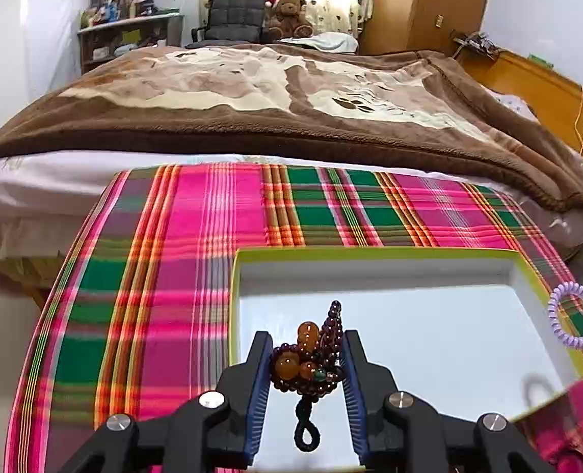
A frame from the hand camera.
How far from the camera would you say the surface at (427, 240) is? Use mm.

around 306 mm

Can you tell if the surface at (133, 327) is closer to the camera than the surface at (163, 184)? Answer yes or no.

yes

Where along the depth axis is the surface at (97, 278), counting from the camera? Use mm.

around 219 mm

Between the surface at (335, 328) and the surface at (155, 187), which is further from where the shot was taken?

the surface at (155, 187)

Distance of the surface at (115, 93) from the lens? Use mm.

around 625 mm

